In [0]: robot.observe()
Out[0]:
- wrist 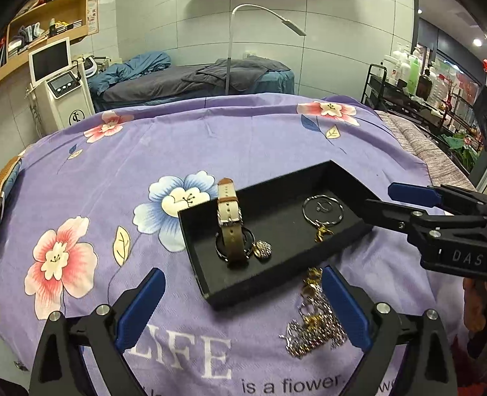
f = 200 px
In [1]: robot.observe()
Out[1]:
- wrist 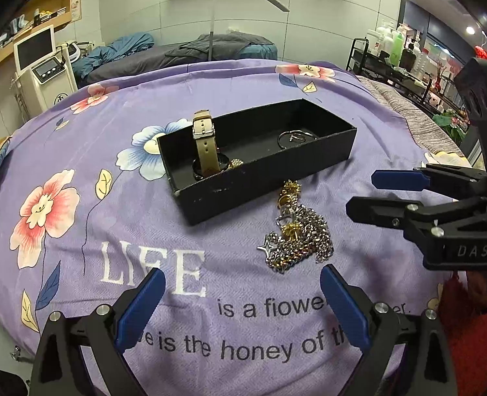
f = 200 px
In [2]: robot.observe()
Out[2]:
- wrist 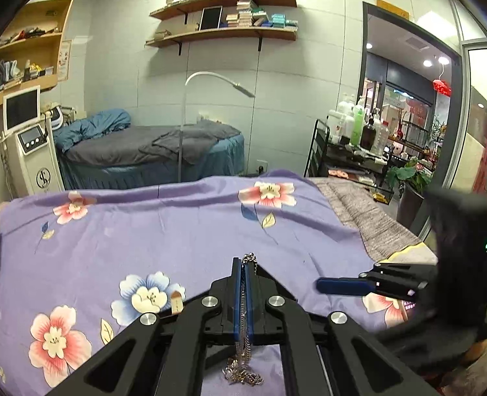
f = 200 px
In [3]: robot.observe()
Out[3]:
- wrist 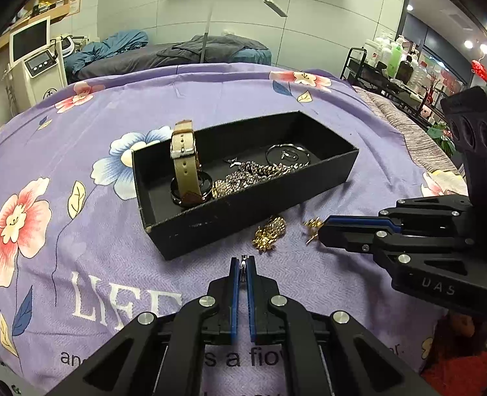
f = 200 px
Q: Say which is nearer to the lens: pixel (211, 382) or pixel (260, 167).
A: Pixel (211, 382)
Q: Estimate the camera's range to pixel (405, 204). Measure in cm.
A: Approx. 11.9 cm
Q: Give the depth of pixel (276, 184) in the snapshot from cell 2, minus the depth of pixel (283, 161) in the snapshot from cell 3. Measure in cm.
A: 35.8 cm
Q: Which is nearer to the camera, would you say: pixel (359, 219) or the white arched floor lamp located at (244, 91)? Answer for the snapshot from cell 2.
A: Pixel (359, 219)
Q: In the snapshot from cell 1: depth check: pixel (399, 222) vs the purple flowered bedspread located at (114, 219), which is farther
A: The purple flowered bedspread located at (114, 219)
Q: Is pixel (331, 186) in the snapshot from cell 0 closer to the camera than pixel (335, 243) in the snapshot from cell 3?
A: No
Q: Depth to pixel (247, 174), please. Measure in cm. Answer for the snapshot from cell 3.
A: Approx. 19.4 cm
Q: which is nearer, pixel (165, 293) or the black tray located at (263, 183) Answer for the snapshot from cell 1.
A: Pixel (165, 293)
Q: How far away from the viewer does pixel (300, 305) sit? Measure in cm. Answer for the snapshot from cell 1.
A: Approx. 11.9 cm
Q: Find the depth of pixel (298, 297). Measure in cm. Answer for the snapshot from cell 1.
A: Approx. 12.3 cm
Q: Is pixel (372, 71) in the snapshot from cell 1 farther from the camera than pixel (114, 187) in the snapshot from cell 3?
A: Yes
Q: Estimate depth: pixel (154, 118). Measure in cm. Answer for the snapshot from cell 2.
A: Approx. 162.4 cm
